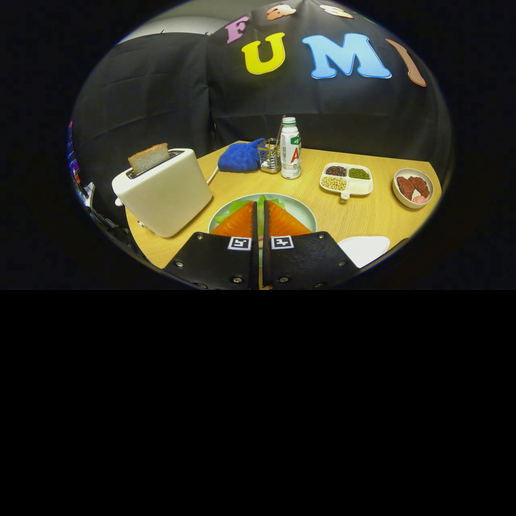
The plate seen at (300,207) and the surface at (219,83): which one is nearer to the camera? The plate seen at (300,207) and the surface at (219,83) differ in depth, and the closer of them is the plate seen at (300,207).
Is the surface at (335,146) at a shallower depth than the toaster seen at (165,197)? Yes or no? No
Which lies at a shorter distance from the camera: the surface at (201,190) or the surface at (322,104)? Comparing how far the surface at (201,190) and the surface at (322,104) are from the camera, the nearer is the surface at (201,190).
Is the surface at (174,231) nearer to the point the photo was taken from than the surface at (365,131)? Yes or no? Yes
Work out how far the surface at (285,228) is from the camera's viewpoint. Measured from the camera, the surface at (285,228) is 3 in away.
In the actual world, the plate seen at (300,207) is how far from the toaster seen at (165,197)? Between the plate seen at (300,207) and the toaster seen at (165,197), the distance is 11 in.
